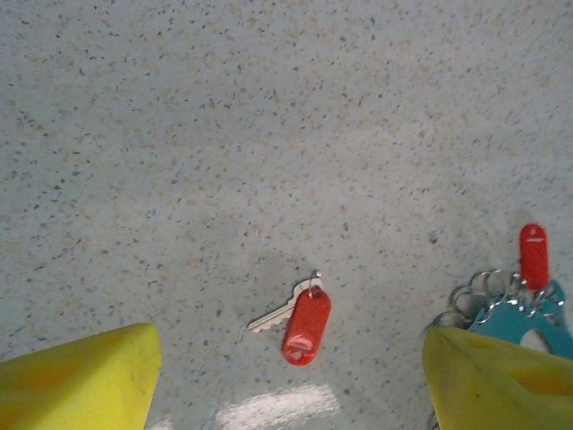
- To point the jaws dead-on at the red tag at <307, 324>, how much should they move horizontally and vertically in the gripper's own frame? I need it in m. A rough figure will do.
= right by 0.01 / down by 0.08
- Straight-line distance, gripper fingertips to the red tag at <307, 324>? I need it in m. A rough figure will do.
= 0.13
